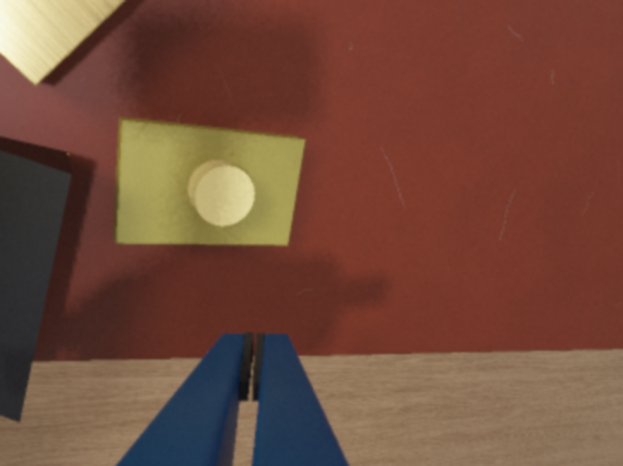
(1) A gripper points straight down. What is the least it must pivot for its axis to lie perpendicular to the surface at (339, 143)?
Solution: 0 degrees.
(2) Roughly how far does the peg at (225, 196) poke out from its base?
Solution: 0.4 inches.
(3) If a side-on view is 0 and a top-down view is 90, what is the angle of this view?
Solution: 57 degrees.
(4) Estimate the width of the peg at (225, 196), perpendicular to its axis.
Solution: 0.8 inches.
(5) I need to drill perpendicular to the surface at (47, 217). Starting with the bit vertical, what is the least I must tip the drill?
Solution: 31 degrees.
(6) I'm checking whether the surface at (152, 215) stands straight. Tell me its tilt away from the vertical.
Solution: 90 degrees.
